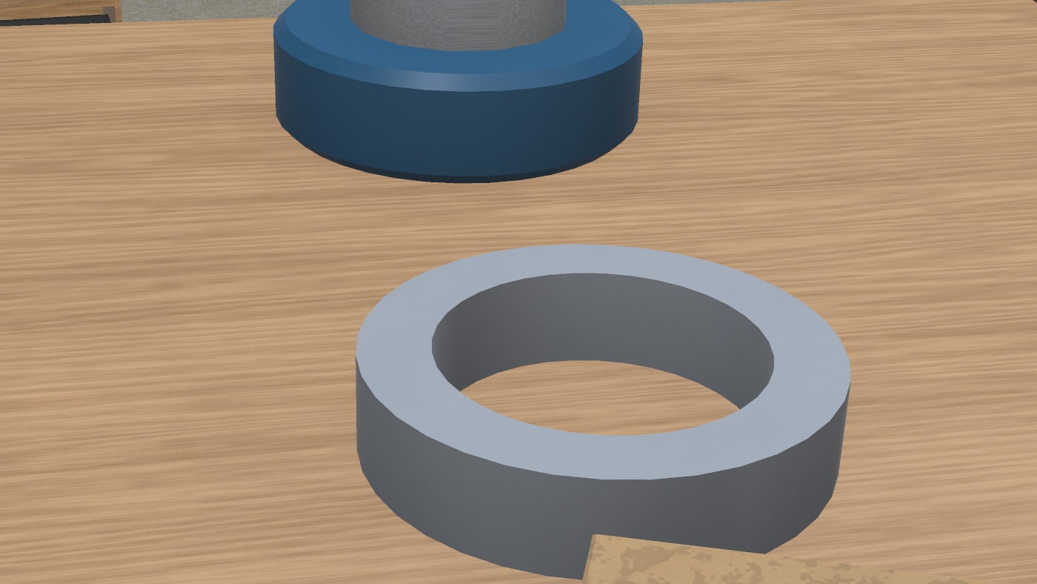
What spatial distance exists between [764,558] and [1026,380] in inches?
5.96

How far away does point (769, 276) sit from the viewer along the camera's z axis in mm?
478

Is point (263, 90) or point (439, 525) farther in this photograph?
point (263, 90)

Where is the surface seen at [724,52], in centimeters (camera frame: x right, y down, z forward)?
(7.7, -9.0, 65.1)

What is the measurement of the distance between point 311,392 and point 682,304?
0.299 ft

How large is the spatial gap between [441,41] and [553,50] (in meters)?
0.035

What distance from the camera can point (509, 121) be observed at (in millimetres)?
519

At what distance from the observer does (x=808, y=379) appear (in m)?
0.376

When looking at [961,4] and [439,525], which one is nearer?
[439,525]

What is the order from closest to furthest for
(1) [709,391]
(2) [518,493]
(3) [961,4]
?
(2) [518,493], (1) [709,391], (3) [961,4]

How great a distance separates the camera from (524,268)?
0.421 m

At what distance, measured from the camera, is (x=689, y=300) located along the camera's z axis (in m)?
0.415

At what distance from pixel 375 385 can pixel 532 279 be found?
2.53 inches

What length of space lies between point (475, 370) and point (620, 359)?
0.123 ft

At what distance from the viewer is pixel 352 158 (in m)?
0.531

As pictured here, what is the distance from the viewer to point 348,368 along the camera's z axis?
0.423 m

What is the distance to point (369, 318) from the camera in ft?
1.296

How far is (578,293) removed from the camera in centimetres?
42.2

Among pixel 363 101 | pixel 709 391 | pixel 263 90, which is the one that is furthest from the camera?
pixel 263 90

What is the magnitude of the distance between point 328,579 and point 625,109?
246 mm

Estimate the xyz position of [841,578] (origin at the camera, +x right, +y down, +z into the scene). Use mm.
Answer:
(56, 49, 299)

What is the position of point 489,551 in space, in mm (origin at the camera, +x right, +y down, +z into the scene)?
(-6, 52, 351)

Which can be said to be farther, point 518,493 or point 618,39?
point 618,39
